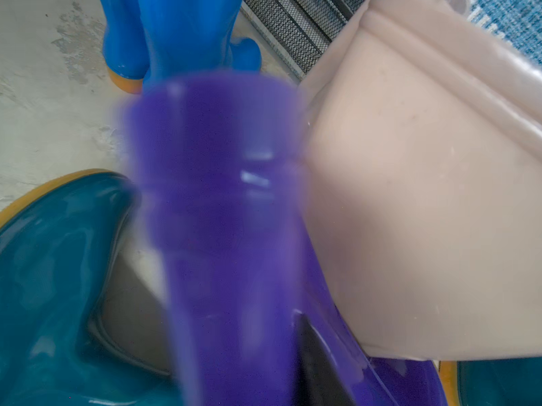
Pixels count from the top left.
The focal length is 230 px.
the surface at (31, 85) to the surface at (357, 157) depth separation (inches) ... 6.2
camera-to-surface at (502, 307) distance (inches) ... 4.1
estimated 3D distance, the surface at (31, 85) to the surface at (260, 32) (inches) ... 15.9
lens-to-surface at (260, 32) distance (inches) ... 19.4
